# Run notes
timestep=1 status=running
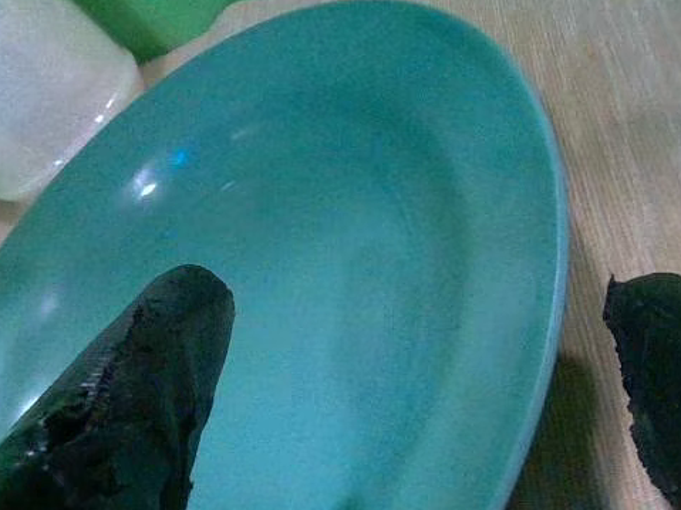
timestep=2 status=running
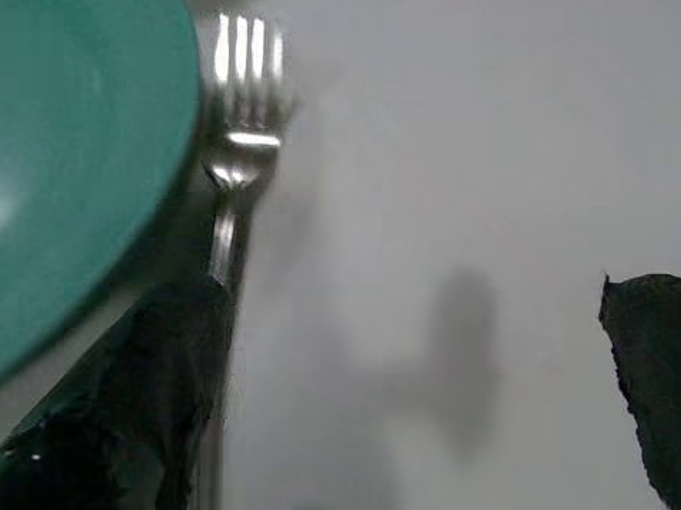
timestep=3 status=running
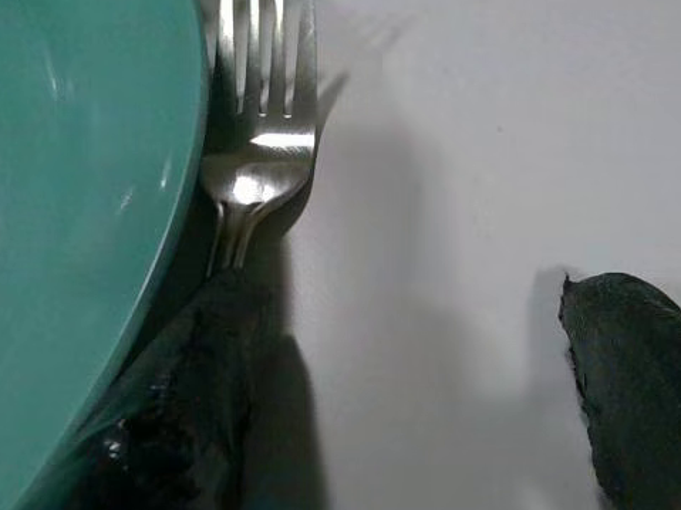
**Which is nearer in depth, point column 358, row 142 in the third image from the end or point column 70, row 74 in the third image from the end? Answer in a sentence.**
Of point column 358, row 142 in the third image from the end and point column 70, row 74 in the third image from the end, nearest the camera position is point column 358, row 142 in the third image from the end.

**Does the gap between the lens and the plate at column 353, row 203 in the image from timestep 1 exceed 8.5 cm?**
Yes.

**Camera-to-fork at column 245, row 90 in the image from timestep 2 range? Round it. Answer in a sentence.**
The image puts the fork at column 245, row 90 in the image from timestep 2 at a depth of 19 cm.

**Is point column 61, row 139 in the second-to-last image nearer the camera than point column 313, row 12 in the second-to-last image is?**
Yes.

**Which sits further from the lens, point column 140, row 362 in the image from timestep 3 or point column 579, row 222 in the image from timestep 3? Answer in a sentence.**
Of point column 579, row 222 in the image from timestep 3 and point column 140, row 362 in the image from timestep 3, the more distant from the viewpoint is point column 579, row 222 in the image from timestep 3.

